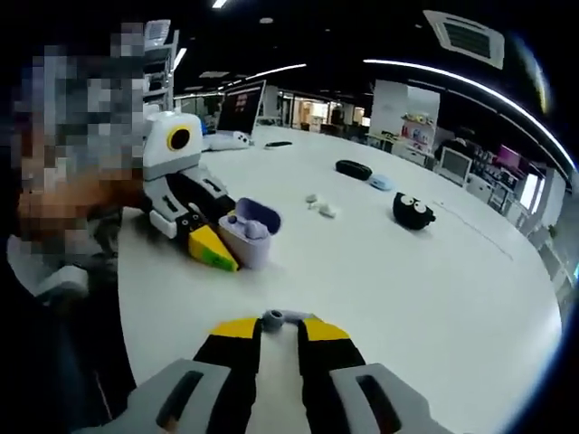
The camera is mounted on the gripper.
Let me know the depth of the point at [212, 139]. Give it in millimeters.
around 674 millimeters

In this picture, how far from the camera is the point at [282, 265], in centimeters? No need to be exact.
around 17 centimeters

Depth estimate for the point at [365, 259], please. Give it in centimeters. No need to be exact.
around 18 centimeters

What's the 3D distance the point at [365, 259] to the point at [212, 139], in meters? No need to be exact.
around 0.73 meters

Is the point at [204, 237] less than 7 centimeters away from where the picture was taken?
nope

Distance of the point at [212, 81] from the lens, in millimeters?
around 4302 millimeters

